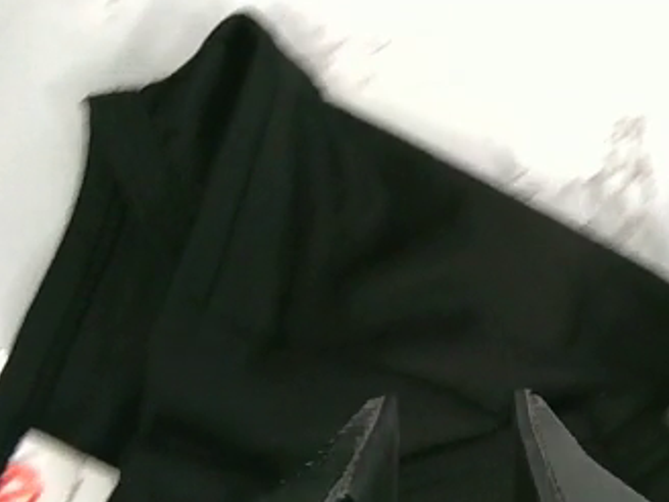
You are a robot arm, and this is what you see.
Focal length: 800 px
How far off is pixel (629, 262) from whoever took this picture? Reply in plain English.
Answer:
24.4 cm, roughly.
Is pixel (245, 290) at less than 9 cm from the camera?
Answer:
no
Guess how far pixel (602, 319) is from the lens. Reply in plain English.
Answer:
24.1 cm.
What distance is pixel (66, 488) from the camera at? Reply in plain English.
Answer:
21.2 cm from the camera.
What depth does the camera see pixel (580, 213) at? Reply in plain English.
Answer:
About 24.5 cm from the camera.
Camera distance of pixel (386, 103)? Reply in plain English.
Answer:
23.7 cm or so.
Measure pixel (386, 103) to pixel (629, 262), straight line. Reply in plain English.
Answer:
Around 9.0 cm, point to point.
